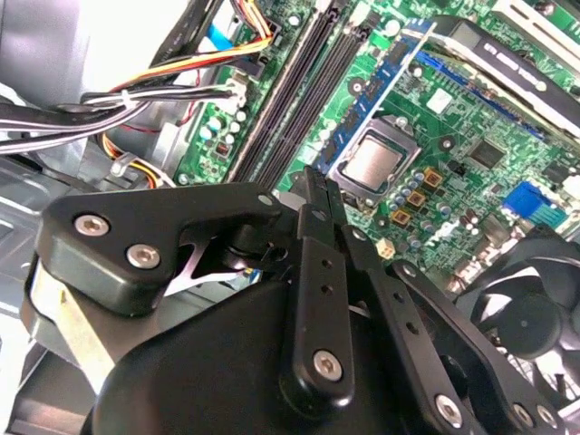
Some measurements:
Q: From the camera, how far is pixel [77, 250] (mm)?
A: 68
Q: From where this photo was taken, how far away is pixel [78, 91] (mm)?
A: 255
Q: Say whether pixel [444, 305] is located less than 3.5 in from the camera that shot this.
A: No.
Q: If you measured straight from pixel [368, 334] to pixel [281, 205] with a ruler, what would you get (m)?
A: 0.053
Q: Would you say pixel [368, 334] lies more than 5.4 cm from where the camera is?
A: Yes.
